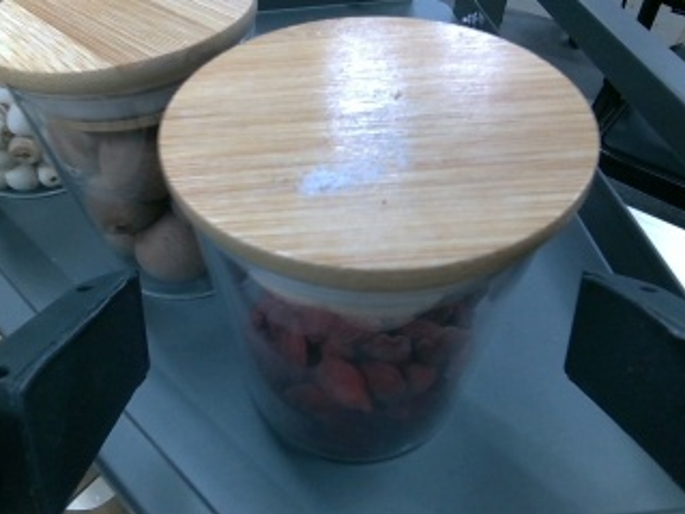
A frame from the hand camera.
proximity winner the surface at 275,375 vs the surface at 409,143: the surface at 409,143
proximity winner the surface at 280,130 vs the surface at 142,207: the surface at 280,130
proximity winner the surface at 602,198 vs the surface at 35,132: the surface at 35,132
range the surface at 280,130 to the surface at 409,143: 0.8 inches
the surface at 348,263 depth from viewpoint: 2.2 inches
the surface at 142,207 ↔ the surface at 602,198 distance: 5.8 inches
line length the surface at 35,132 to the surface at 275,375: 3.3 inches
